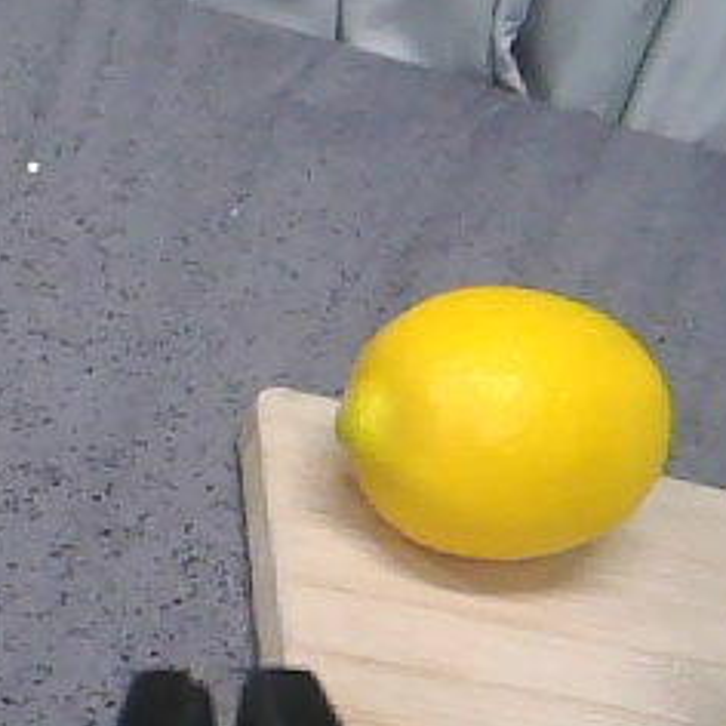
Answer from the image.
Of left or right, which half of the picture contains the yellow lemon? right
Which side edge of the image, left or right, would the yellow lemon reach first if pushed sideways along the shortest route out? right
